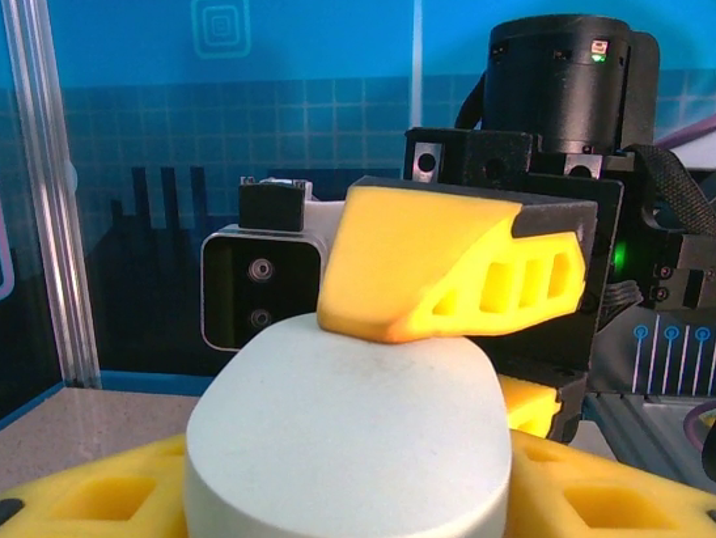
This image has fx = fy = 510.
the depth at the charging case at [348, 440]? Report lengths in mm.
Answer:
56
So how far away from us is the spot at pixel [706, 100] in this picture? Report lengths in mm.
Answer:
588
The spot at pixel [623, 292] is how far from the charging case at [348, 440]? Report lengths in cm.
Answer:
15.2
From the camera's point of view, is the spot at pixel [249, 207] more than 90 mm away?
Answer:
Yep
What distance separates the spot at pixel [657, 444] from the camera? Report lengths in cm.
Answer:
55.1
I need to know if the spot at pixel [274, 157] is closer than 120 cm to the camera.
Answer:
Yep
